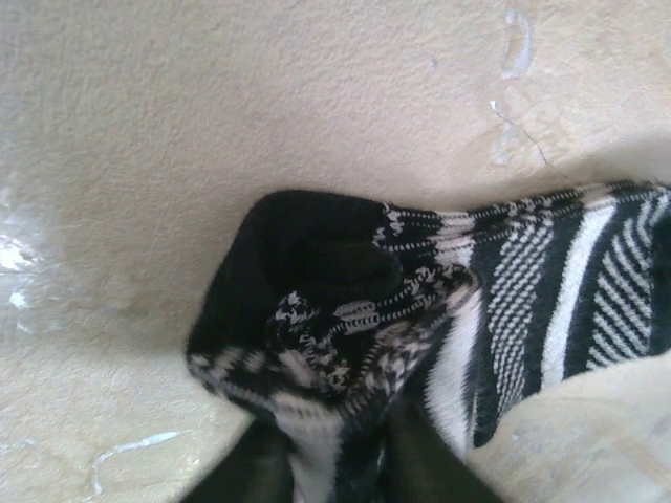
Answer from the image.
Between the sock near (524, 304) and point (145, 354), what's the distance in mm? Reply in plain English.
It comes to 101 millimetres.
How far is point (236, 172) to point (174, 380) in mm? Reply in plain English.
54 millimetres or so.
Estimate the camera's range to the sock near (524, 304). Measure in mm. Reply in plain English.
116 millimetres or so.
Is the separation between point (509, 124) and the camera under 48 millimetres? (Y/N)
N
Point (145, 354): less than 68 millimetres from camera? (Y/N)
N
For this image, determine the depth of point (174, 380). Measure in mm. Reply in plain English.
Looks like 100 millimetres.
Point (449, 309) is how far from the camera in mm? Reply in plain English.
Somewhere near 84 millimetres.
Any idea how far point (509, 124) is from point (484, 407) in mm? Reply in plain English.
~84 millimetres
